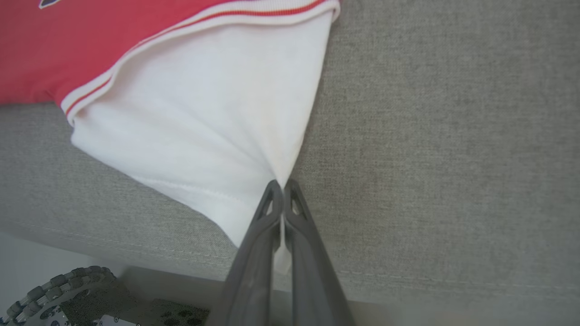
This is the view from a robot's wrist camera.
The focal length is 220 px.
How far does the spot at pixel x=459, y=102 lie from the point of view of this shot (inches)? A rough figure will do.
Around 4 inches.
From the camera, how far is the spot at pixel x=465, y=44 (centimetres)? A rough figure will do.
Roughly 10 centimetres from the viewpoint.
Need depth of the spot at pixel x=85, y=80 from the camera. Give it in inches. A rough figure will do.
I'd estimate 5 inches.
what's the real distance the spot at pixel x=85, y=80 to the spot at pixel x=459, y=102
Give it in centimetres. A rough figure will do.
Estimated: 20 centimetres.
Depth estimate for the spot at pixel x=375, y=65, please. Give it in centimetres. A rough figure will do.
The spot at pixel x=375, y=65 sits about 11 centimetres away.
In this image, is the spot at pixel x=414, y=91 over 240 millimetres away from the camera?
no
